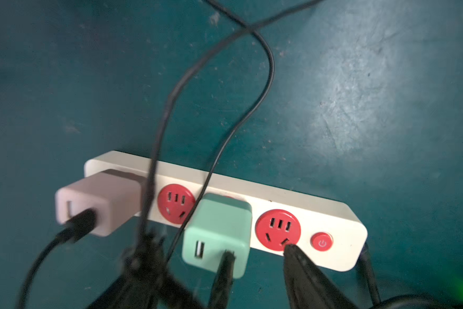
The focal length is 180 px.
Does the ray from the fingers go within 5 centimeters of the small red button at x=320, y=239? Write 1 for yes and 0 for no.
0

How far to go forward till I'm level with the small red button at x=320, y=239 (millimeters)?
34 millimeters

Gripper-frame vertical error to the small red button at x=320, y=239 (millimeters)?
down 32 millimeters

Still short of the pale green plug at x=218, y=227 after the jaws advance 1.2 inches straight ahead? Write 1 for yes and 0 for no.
0

